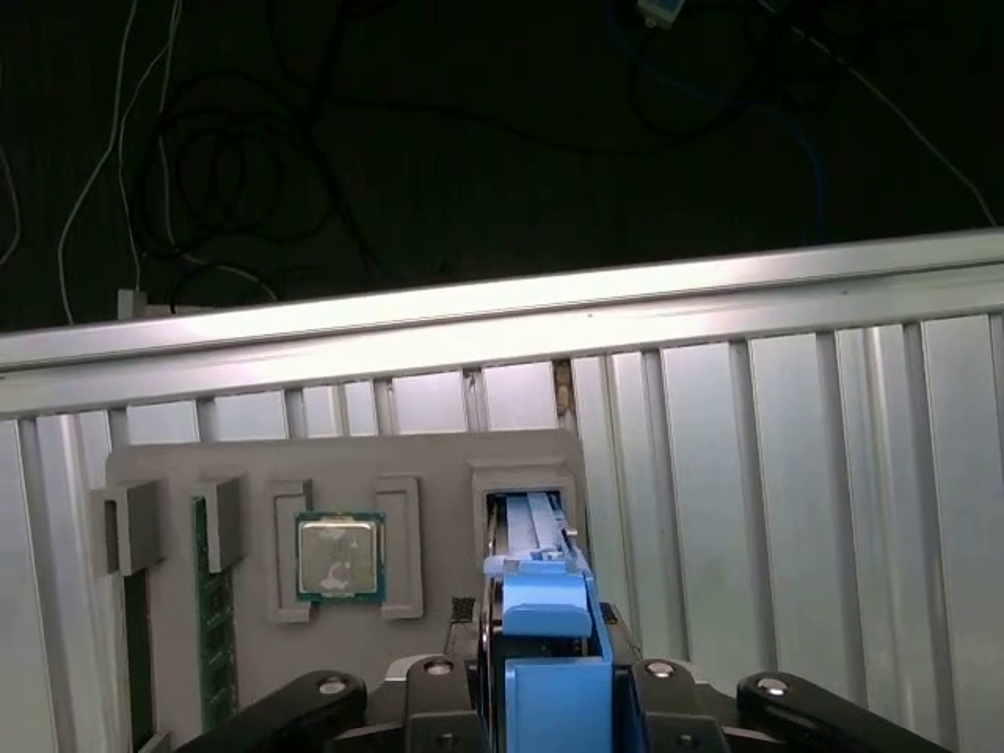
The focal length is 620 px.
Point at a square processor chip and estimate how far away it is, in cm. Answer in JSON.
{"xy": [338, 557], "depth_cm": 25.8}
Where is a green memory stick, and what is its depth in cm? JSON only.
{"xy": [217, 614], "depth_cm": 25.7}
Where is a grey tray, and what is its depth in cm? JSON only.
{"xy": [422, 457], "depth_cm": 27.0}
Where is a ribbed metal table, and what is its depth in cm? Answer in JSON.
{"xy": [753, 440], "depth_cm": 28.1}
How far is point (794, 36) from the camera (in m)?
1.098
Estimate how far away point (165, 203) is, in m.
1.107
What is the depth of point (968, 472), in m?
0.282
